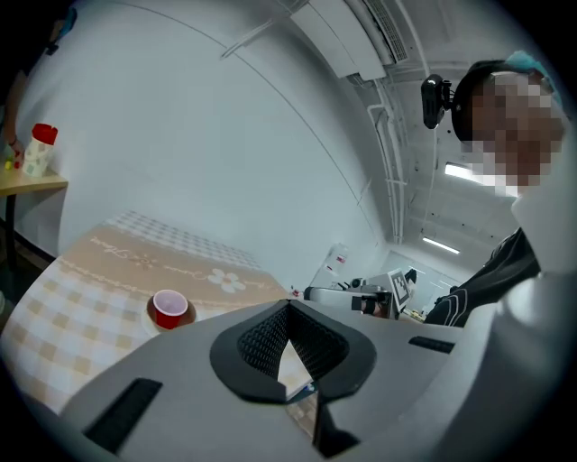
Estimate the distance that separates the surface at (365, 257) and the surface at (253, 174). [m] roughly 3.413 m
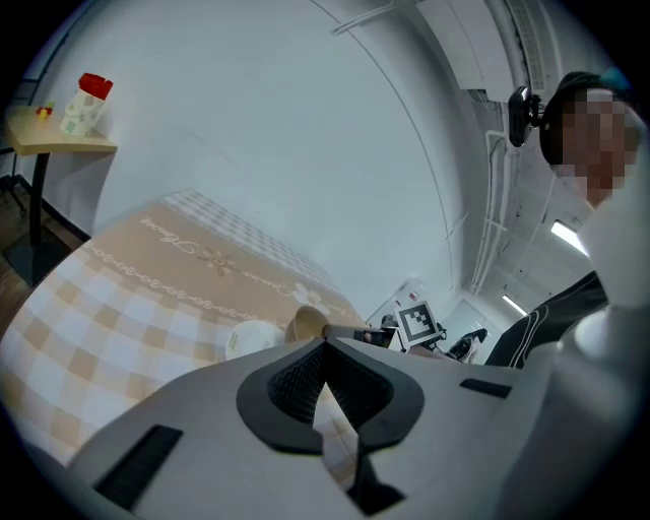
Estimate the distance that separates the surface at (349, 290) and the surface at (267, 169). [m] roughly 1.300 m
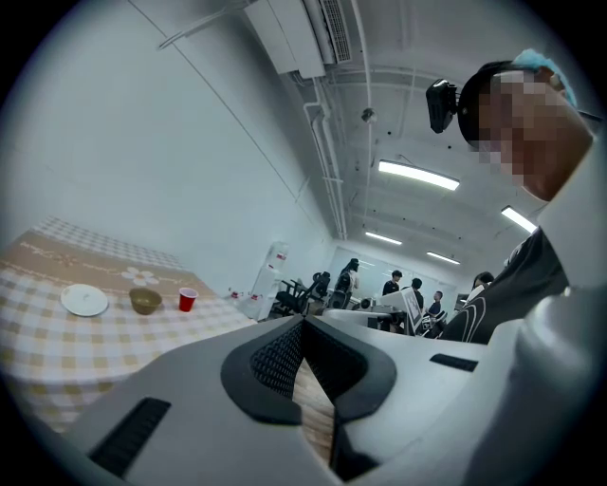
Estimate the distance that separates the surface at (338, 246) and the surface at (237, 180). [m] roughly 3.980 m
